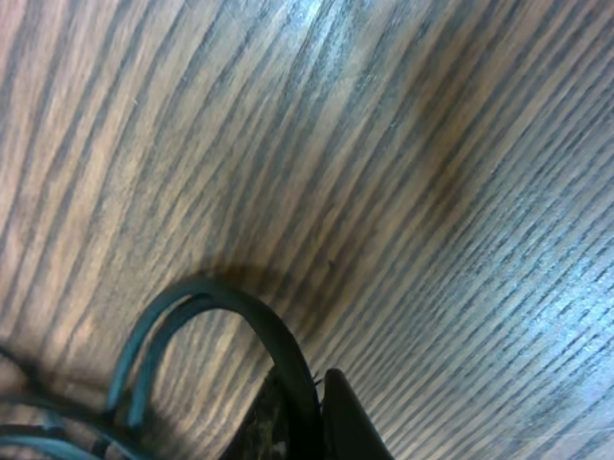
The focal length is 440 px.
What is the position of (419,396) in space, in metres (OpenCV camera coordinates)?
(0.029, 0.042, 0.110)

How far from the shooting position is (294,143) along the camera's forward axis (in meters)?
0.09

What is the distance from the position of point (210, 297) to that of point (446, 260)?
59 mm

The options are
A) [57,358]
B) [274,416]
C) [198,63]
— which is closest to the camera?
[274,416]

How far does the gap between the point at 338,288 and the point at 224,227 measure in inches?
1.21

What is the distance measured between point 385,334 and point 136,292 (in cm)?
6.7

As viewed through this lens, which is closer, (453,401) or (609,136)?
(609,136)

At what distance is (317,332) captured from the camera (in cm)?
11.0

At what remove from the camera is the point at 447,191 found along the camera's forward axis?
0.291 ft

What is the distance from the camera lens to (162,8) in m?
0.09

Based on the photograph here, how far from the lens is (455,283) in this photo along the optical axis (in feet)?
0.32

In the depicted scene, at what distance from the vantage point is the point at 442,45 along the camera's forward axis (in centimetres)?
7.9

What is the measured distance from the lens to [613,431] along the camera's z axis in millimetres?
101

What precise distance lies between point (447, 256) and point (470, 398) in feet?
0.13

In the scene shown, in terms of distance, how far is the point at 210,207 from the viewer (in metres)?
0.10

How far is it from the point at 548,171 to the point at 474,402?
0.197 ft

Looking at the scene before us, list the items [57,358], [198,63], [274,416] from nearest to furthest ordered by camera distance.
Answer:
[274,416]
[198,63]
[57,358]

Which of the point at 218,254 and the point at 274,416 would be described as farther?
the point at 218,254

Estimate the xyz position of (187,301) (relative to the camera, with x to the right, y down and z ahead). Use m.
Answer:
(-0.031, 0.019, 0.115)

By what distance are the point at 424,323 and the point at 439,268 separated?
1.5 centimetres

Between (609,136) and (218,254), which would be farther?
(218,254)

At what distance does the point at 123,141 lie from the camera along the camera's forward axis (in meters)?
0.10

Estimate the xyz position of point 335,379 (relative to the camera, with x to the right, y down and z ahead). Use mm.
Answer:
(6, 29, 84)
